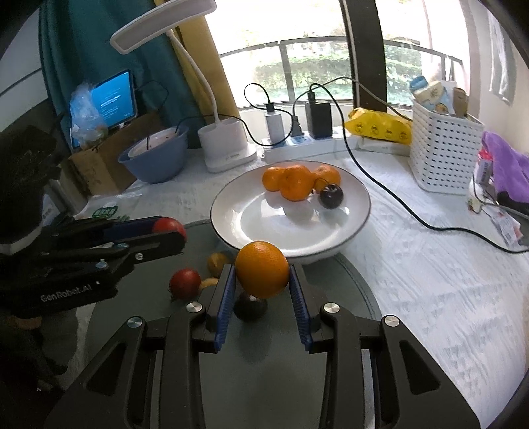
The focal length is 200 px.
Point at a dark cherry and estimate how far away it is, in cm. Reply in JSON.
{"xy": [331, 195], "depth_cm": 21.3}
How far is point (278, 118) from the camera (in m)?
0.326
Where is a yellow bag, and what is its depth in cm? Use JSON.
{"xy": [372, 124], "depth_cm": 29.8}
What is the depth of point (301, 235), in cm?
20.6
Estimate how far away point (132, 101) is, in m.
0.405
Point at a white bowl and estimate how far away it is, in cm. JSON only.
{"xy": [160, 137], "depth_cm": 40.8}
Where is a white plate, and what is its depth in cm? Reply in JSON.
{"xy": [309, 233], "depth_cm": 20.6}
